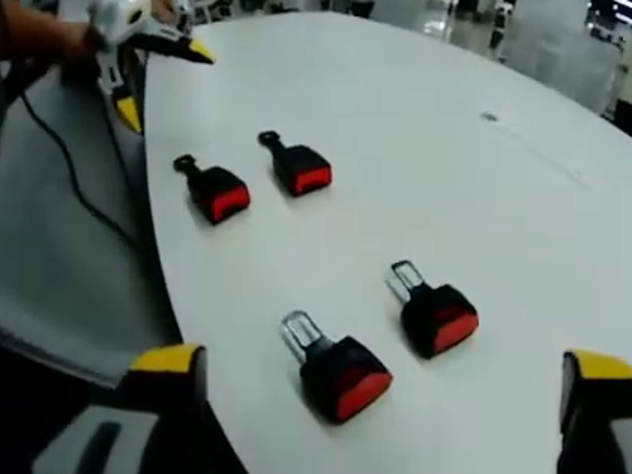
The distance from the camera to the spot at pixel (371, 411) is 19.7 cm.
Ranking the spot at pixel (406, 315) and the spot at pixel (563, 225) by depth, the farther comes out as the spot at pixel (563, 225).
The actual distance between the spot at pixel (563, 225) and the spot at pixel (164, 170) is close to 53.5 cm.
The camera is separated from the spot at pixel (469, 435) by 17.6 cm.
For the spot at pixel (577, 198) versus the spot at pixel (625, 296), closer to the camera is the spot at pixel (625, 296).
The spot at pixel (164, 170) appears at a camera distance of 39.1 cm.
